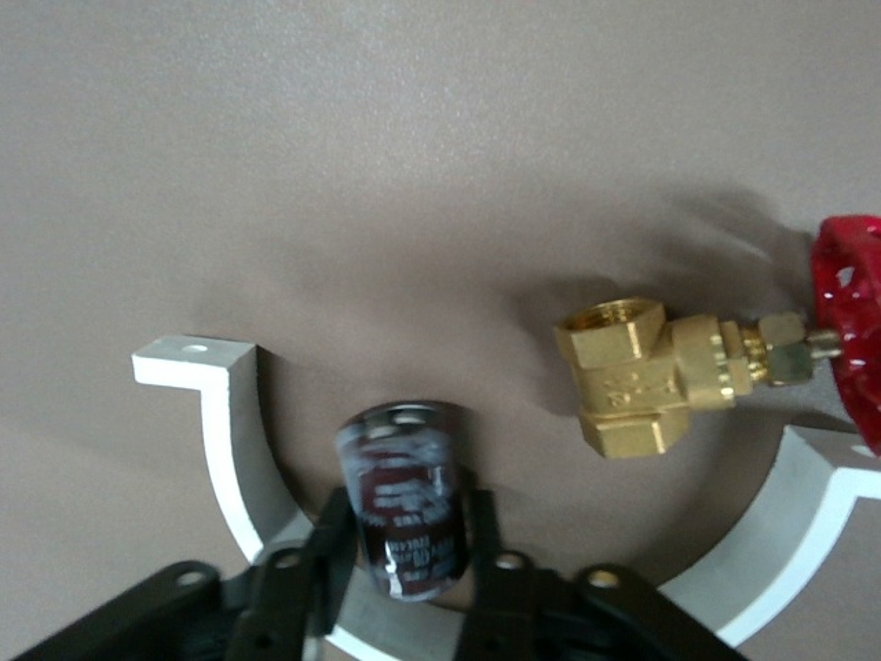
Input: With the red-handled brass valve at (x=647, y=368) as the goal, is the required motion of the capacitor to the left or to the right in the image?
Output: right
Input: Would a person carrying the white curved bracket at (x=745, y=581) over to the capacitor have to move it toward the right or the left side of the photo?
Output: left
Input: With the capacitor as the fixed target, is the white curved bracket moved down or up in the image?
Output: up
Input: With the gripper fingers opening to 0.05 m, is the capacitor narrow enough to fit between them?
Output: yes
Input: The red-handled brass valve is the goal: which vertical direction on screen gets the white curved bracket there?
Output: up
